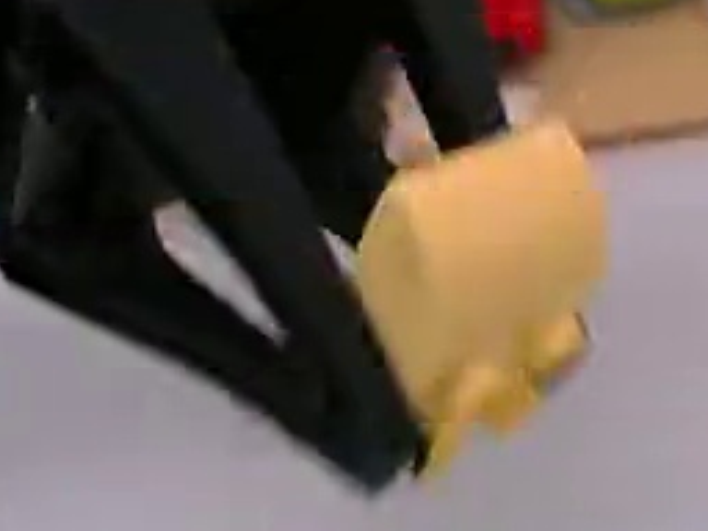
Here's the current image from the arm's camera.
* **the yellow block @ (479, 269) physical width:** 0.033 m.
